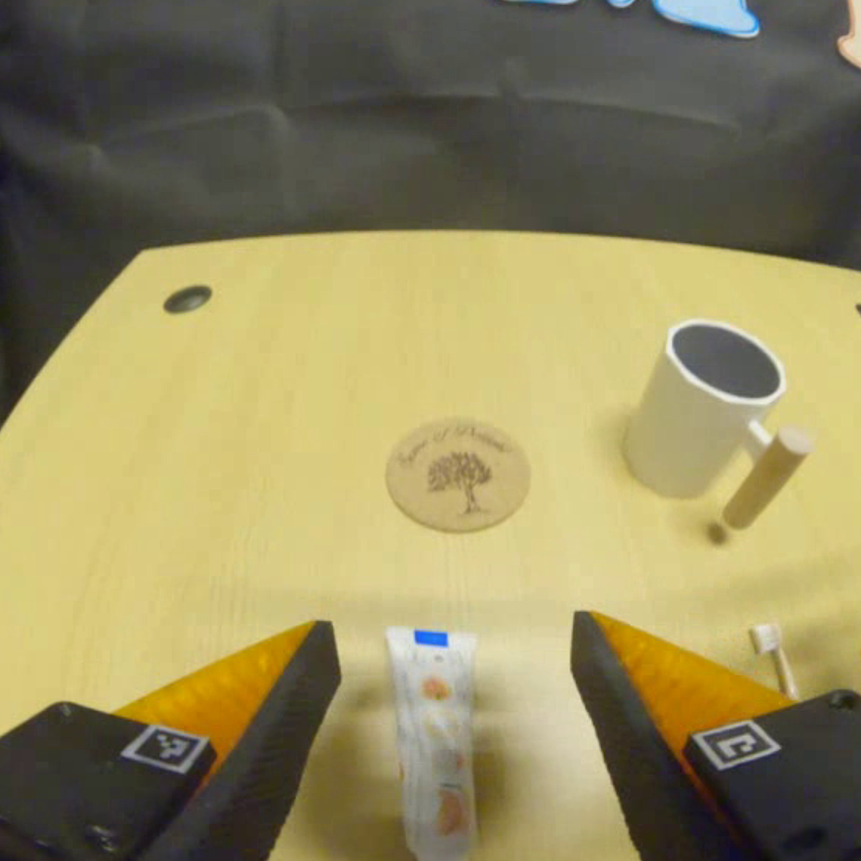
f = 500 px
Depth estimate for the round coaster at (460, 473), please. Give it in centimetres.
32.8 cm
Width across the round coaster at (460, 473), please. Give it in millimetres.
97 mm
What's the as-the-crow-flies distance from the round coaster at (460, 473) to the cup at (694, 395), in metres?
0.160 m
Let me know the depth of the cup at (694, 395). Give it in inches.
10.5 in
